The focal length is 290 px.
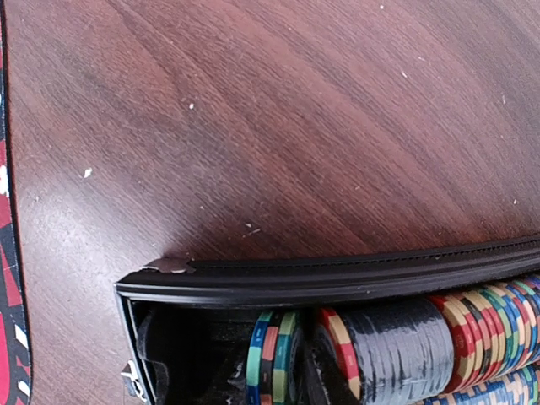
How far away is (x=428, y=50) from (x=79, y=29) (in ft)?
0.511

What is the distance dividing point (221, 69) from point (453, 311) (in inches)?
4.59

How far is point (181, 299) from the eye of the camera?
0.076 m

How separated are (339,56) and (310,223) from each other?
64mm

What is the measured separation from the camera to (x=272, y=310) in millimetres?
87

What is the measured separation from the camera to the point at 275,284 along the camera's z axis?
0.078 meters

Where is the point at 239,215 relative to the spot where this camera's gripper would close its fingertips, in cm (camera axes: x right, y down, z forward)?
(-1.4, -4.9, 1.3)

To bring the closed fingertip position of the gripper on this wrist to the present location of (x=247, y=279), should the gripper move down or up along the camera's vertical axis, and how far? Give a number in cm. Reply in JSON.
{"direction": "up", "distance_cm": 3.2}

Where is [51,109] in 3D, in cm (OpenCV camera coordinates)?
(-10.3, -4.2, 10.0)

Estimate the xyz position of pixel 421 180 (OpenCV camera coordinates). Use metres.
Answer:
(0.058, -0.008, 0.103)

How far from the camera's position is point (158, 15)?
0.096 m

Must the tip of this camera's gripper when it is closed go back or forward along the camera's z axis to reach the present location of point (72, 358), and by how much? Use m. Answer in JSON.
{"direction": "forward", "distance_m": 0.023}

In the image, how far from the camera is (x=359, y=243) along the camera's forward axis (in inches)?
4.16

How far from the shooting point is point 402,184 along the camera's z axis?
0.103m

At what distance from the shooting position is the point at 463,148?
0.101 meters

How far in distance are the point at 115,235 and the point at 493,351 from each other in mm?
147

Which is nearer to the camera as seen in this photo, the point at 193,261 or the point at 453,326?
the point at 453,326

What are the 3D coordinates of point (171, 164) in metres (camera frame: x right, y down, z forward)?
(-0.039, -0.013, 0.103)

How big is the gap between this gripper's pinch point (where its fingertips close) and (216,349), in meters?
0.025

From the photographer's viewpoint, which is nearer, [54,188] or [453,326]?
[453,326]

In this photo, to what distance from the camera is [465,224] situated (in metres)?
0.105

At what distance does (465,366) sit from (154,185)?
12.6 cm

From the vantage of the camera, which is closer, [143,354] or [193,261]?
[143,354]

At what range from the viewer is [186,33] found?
0.318 ft
